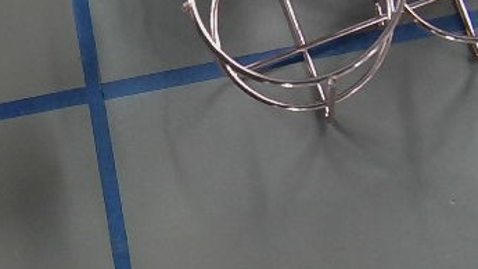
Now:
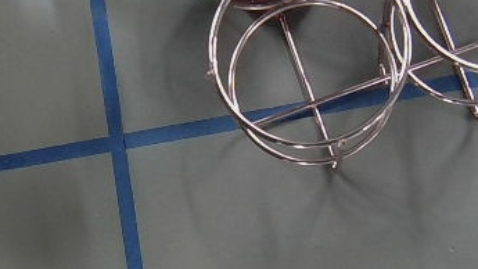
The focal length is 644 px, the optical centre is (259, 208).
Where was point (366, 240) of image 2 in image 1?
[361, 194]
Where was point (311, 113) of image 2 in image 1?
[301, 57]
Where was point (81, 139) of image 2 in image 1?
[56, 90]
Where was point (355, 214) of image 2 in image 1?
[349, 166]
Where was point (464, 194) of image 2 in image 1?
[466, 143]
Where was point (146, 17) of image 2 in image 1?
out of view
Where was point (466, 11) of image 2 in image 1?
out of view
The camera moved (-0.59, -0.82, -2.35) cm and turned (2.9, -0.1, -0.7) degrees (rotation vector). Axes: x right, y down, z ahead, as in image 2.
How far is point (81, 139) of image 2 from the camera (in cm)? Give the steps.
In image 1: (56, 90)
Lens distortion: small
With the camera's turn undone = (56, 90) rotated by (-2.9, 0.1, 0.7) degrees = (60, 121)
Parallax in x = 60 - 81 = -21 px
Pixels from centre = 60 - 259 = -199 px
Depth = (focal length * move right - pixels from centre * move ahead) / parallax = (644 * (-0.59) - (-199) * (-2.35)) / (-21) = (-379.96 - 467.65) / (-21) = -847.61 / (-21) = 40.4 cm
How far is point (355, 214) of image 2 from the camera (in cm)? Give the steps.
In image 1: (349, 166)
Lens distortion: small
With the camera's turn undone = (349, 166) rotated by (-2.9, 0.1, 0.7) degrees = (350, 200)
Parallax in y = 200 - 214 = -14 px
Pixels from centre = 200 - 208 = -8 px
Depth = (focal length * move down - pixels from centre * move ahead) / parallax = (644 * (-0.82) - (-8) * (-2.35)) / (-14) = (-528.08 - 18.8) / (-14) = -546.88 / (-14) = 39.1 cm
